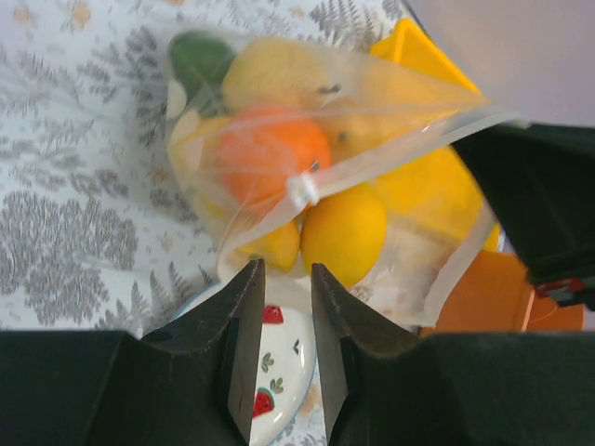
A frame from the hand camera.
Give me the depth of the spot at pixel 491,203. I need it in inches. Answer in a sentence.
The distance from the camera to the spot at pixel 491,203 is 7.2 inches.

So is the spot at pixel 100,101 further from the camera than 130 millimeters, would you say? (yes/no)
Yes

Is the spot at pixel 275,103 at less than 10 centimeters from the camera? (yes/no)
No

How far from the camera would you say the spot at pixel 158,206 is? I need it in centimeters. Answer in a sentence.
The range from the camera to the spot at pixel 158,206 is 34.3 centimeters.

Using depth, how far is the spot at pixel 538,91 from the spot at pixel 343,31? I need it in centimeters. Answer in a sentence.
The estimated distance from the spot at pixel 343,31 to the spot at pixel 538,91 is 44.6 centimeters.

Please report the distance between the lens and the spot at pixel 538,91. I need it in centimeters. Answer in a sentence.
Looking through the camera, the spot at pixel 538,91 is about 67.9 centimeters away.

